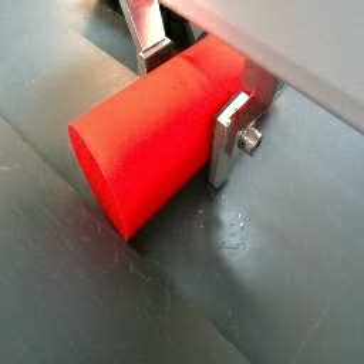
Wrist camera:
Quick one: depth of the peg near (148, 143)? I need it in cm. 10.7
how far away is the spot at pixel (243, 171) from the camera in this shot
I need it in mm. 152
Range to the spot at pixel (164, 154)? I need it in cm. 11.1
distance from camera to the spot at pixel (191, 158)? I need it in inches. 4.9
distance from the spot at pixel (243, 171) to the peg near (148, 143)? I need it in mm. 74
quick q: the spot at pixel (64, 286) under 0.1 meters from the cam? yes
